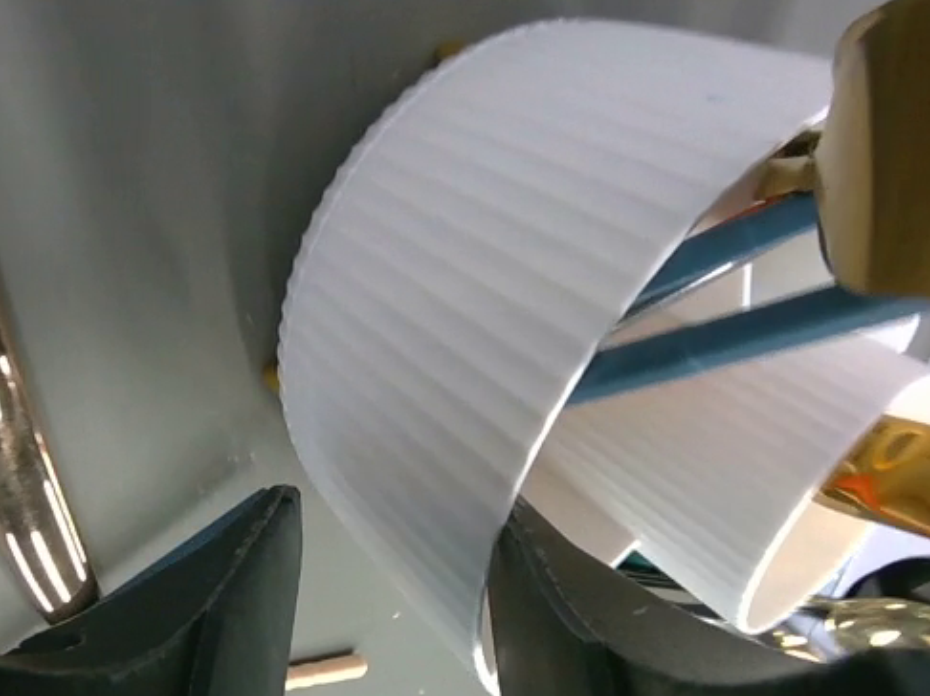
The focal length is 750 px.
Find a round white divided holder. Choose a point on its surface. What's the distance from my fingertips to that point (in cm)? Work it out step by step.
Where the fingertips would meet: at (389, 501), depth ~ 14.9 cm
Round white divided holder: at (500, 217), depth ~ 12.3 cm
Forward = object depth - fingertip depth = 12.3 - 14.9 = -2.6 cm
Right of the fingertips ~ 1.8 cm
Down from the fingertips ~ -5.0 cm
Distance = sqrt(forward**2 + right**2 + down**2) = sqrt((-2.6)**2 + 1.8**2 + (-5.0)**2) = 5.9 cm
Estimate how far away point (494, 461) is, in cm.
11.5
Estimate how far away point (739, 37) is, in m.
0.242
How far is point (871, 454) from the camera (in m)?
0.121
